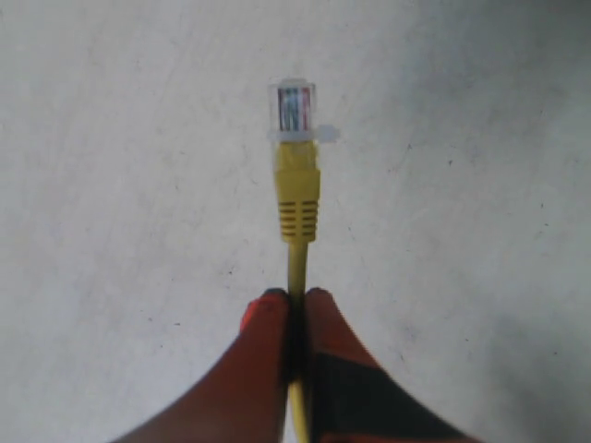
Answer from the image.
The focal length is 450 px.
Q: From the camera, how far is the plug located at (293, 110)?
A: 105 millimeters.
Q: Distance, the spot at (319, 380) to the plug located at (293, 110)?
A: 58 millimeters.
Q: Given 200 millimeters, is the spot at (319, 380) nearer the camera than that?
A: Yes.
Q: how far away is the spot at (398, 277) from the camera in this shot
A: 204 millimeters.
Q: The spot at (398, 277) and the spot at (491, 265): distance?
A: 40 millimeters.
Q: I need to know: is the spot at (30, 85) nearer the camera than the spot at (309, 357) is?
A: No.
